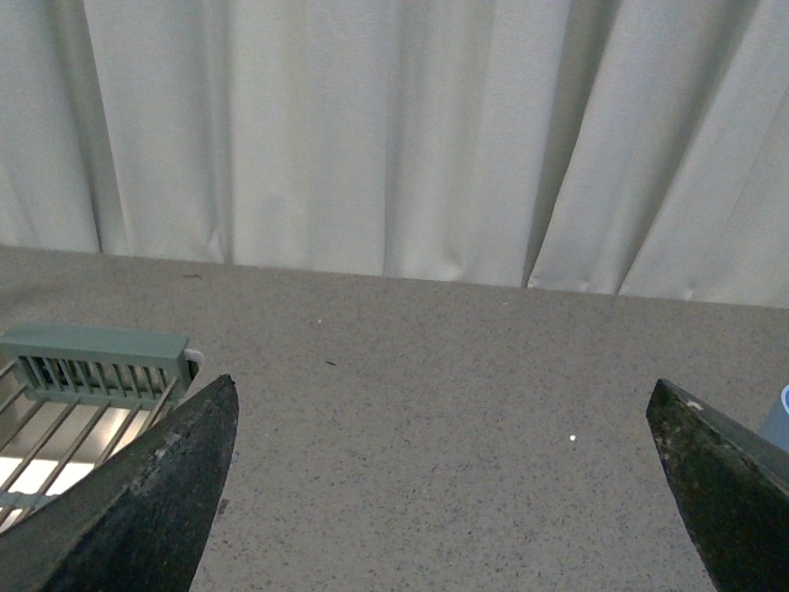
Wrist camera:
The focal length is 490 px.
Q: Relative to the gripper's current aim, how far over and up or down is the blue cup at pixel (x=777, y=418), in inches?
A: Right by 11.4 inches, down by 7.8 inches.
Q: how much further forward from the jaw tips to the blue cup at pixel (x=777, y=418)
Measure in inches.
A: 8.1 inches.
